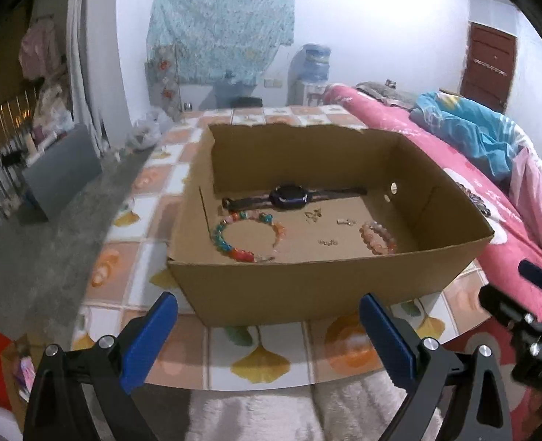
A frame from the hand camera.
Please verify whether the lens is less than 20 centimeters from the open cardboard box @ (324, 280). yes
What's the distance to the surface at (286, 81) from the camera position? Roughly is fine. About 193 centimeters from the camera.
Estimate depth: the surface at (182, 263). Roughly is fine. 12 centimeters from the camera.
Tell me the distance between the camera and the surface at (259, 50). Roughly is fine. Approximately 166 centimeters.
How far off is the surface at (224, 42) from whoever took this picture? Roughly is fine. 156 centimeters from the camera.
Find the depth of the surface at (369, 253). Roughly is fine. About 27 centimeters.
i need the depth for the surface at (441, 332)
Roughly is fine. Approximately 19 centimeters.
